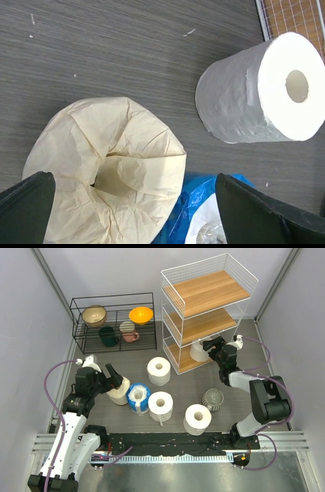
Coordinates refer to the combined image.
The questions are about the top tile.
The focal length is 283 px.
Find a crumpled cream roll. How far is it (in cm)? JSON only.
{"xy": [90, 130], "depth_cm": 17.7}
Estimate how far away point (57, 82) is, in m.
0.280
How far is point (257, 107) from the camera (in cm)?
26.8
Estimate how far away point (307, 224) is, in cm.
8.1
